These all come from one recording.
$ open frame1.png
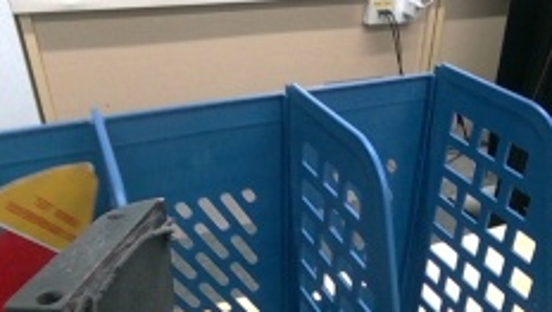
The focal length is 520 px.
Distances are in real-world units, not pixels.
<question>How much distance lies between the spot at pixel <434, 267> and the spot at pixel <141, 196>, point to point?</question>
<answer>171mm</answer>
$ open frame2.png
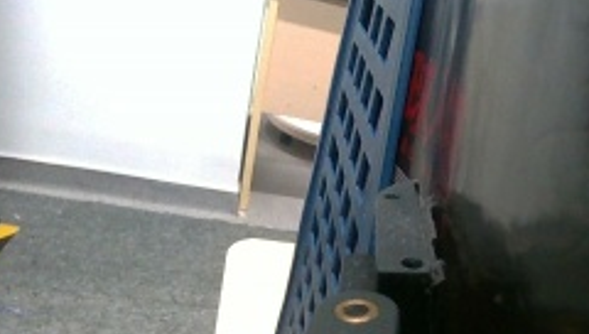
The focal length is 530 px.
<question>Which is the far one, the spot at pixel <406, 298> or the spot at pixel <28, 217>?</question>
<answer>The spot at pixel <28, 217></answer>
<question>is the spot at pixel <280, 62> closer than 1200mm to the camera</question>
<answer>No</answer>
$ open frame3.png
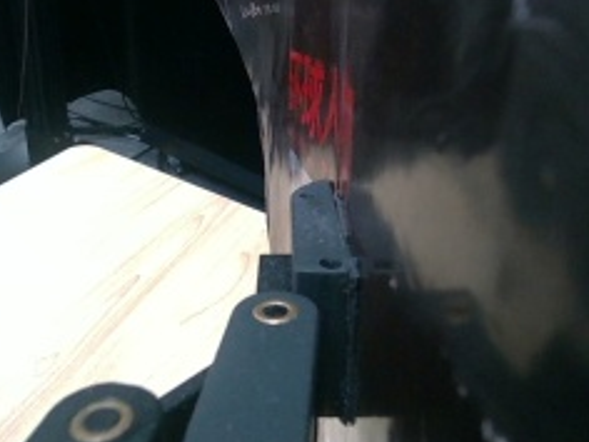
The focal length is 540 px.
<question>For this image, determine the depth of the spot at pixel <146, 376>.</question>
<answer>371mm</answer>
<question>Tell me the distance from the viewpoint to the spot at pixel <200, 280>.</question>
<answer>450mm</answer>
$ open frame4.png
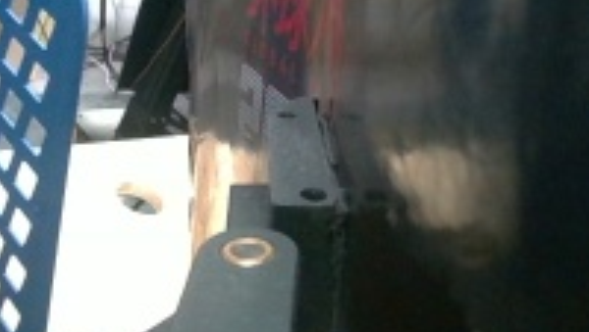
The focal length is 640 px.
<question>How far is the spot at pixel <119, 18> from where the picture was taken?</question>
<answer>2095mm</answer>
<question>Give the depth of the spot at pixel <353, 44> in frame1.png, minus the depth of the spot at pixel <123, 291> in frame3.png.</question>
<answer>1177mm</answer>
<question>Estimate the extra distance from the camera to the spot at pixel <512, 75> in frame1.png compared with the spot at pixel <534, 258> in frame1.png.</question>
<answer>1298mm</answer>
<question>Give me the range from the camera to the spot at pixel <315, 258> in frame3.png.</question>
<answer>88mm</answer>
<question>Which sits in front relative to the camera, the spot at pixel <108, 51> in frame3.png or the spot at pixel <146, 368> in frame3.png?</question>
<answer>The spot at pixel <146, 368> in frame3.png</answer>
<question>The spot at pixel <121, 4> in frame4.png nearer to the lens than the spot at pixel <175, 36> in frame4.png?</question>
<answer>No</answer>
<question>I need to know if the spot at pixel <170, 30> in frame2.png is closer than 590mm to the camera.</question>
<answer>No</answer>
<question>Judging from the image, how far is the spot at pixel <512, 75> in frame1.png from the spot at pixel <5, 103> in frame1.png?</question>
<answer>1402mm</answer>
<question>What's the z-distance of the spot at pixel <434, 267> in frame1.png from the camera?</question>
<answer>293mm</answer>
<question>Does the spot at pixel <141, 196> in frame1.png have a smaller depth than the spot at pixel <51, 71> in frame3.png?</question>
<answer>Yes</answer>
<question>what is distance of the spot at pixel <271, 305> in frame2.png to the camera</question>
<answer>392mm</answer>
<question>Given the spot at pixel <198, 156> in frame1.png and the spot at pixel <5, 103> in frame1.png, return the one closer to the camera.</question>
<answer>The spot at pixel <198, 156> in frame1.png</answer>
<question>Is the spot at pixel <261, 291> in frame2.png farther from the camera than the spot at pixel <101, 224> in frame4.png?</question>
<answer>No</answer>
